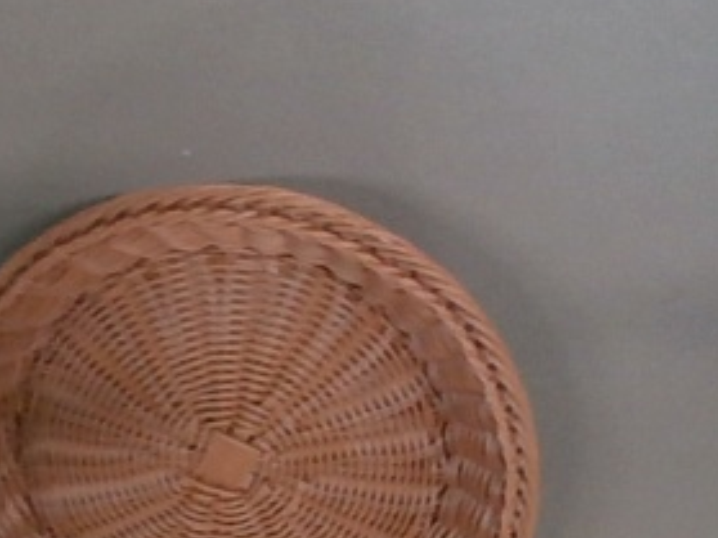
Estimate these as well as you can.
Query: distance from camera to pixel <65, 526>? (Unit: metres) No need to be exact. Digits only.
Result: 0.51
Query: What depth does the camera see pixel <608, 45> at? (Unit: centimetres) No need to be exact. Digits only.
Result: 47
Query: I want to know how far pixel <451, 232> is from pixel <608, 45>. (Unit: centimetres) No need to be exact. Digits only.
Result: 11
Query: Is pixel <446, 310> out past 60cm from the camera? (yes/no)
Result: No.
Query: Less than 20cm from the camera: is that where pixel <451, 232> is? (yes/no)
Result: No.
